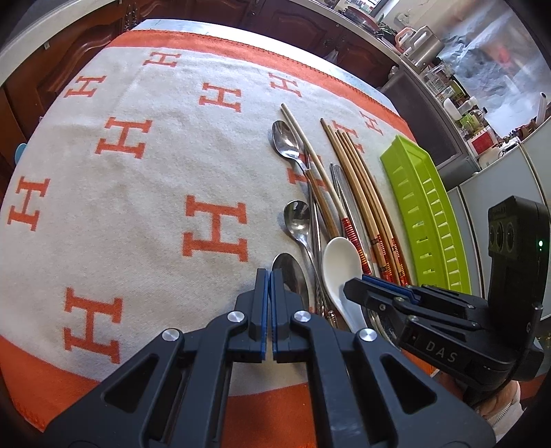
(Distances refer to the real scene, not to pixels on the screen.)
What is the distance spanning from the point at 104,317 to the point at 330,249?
16.9 cm

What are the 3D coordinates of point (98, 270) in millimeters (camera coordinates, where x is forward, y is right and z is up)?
(100, -111, -34)

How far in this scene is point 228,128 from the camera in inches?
7.27

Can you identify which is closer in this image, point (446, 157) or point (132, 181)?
point (132, 181)

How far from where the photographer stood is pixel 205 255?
0.135m

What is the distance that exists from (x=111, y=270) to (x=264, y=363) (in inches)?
4.67

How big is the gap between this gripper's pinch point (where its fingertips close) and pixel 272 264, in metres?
0.018

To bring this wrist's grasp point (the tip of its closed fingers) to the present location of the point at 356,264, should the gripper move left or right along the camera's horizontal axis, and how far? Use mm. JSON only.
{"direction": "right", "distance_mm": 73}

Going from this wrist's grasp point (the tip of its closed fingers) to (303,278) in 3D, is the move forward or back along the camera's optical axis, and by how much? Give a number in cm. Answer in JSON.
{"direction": "forward", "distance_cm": 1.9}

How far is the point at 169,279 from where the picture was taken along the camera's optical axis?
0.392 feet

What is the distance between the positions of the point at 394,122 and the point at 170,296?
51.4 centimetres

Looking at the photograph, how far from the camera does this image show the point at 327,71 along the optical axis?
359mm

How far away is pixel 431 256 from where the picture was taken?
199 mm

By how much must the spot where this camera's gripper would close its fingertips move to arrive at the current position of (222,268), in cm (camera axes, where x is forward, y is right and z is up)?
(0.6, -3.1, 0.0)

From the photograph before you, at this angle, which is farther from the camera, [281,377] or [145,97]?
[145,97]

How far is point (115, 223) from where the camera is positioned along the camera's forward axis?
0.381ft

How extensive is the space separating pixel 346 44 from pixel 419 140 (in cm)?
55.0

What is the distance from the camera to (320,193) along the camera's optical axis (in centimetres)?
18.7

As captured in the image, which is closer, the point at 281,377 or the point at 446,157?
the point at 281,377

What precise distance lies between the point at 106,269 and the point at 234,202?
0.347 feet

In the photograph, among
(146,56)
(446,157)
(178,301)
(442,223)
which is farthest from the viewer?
(446,157)

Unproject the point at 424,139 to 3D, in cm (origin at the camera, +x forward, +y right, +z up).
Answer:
(66.7, 64.4, 32.4)

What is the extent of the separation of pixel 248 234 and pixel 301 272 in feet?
0.158

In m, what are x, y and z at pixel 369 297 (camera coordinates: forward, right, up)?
(0.134, 0.072, -0.059)

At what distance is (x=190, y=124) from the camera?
0.170 meters

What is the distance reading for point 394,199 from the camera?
0.254 meters

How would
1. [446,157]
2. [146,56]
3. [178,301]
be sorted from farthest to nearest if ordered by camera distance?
[446,157]
[146,56]
[178,301]
